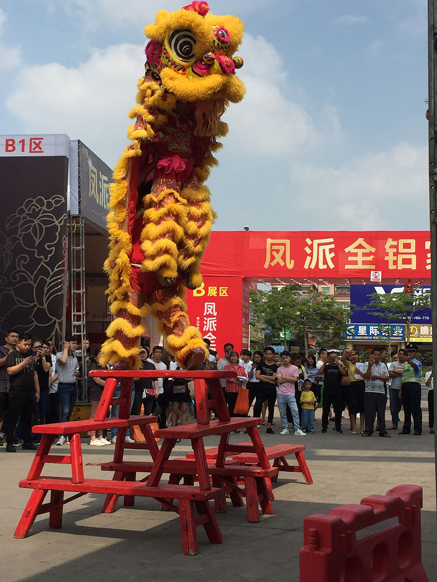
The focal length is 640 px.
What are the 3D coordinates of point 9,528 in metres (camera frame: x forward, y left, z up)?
(4.50, 1.46, -1.66)

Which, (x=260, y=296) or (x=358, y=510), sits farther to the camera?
(x=260, y=296)

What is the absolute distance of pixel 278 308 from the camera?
3378 cm

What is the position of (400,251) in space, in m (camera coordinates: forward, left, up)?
(15.51, -4.37, 0.95)

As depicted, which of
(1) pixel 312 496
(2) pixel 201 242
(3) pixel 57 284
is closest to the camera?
(2) pixel 201 242

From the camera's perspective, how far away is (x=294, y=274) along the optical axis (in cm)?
1597

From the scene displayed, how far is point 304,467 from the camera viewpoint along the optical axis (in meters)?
6.27

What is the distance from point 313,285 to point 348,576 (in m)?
16.5

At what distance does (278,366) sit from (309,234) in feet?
17.8

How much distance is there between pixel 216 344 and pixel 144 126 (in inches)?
496

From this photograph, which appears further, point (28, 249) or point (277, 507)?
point (28, 249)

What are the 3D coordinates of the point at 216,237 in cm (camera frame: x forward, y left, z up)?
(1634, 6, 136)

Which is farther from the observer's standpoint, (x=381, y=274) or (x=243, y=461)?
(x=381, y=274)

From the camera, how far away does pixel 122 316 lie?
15.0 ft

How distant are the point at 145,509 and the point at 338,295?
47.0 meters

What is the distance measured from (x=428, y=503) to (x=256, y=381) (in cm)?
607

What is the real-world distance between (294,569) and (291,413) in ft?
25.8

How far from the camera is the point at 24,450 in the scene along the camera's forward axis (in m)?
8.59

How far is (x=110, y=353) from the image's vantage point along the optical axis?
4.53 meters

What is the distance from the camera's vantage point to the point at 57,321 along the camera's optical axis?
408 inches

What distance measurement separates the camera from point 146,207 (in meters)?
4.69

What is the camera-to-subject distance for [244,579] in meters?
3.45

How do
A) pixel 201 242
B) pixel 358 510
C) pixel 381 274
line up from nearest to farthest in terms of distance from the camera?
pixel 358 510 < pixel 201 242 < pixel 381 274
